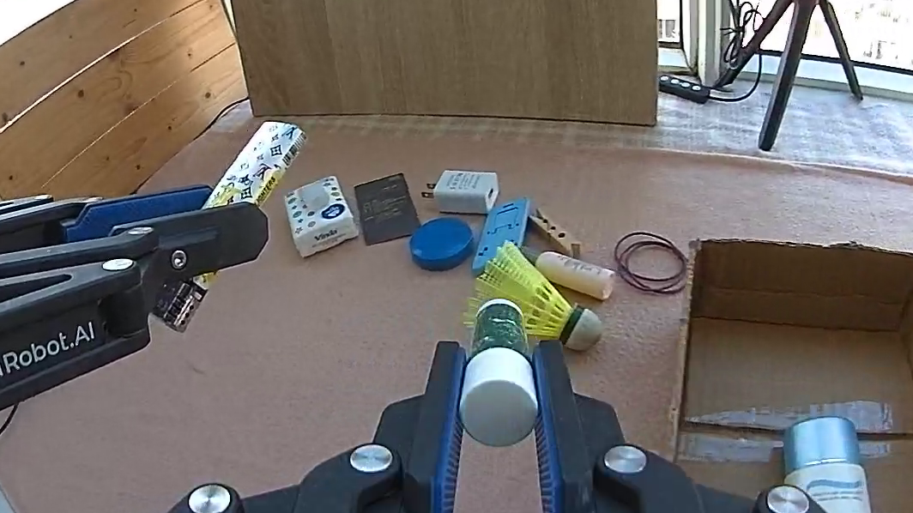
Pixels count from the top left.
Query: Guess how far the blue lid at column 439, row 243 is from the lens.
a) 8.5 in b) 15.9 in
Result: b
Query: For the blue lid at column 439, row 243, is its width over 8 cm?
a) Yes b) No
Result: b
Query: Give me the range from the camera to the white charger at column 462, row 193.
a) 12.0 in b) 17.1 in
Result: b
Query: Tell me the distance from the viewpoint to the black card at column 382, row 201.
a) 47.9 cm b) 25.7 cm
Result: a
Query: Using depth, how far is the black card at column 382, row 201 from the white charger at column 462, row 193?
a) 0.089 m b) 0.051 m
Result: a
